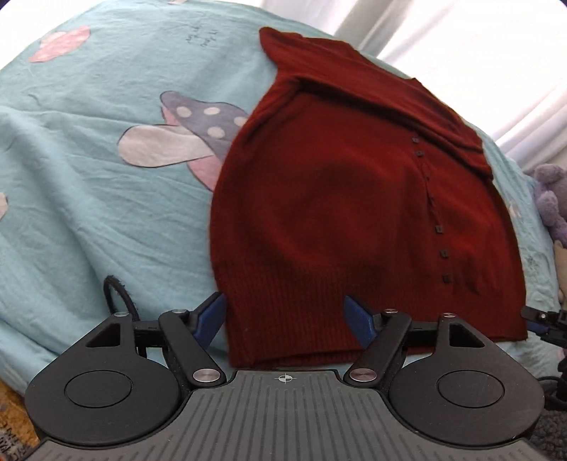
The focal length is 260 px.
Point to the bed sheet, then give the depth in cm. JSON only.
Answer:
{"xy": [89, 199], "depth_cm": 16.7}

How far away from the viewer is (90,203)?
0.546 feet

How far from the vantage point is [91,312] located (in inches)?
5.61

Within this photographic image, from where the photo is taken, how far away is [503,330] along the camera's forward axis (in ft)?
0.85

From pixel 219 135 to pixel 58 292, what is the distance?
0.19 m

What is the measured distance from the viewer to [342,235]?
22.1 cm

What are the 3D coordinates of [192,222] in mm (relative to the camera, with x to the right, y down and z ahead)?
(-68, -11, 189)

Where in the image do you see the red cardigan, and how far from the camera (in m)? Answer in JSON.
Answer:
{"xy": [354, 199], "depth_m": 0.241}

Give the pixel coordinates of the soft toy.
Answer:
(549, 199)

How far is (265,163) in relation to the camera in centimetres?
22.8

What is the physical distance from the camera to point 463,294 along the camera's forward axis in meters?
0.25

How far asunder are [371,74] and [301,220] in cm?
32.7

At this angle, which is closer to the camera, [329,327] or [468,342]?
[468,342]

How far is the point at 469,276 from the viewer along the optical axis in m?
0.26

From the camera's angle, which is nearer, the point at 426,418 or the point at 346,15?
the point at 426,418

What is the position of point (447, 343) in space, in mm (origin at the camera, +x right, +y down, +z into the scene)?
(52, 34, 69)

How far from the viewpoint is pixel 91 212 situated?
0.16 metres

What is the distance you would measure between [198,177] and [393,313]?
17.4 centimetres

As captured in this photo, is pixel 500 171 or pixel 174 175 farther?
pixel 500 171

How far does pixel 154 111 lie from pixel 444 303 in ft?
1.15
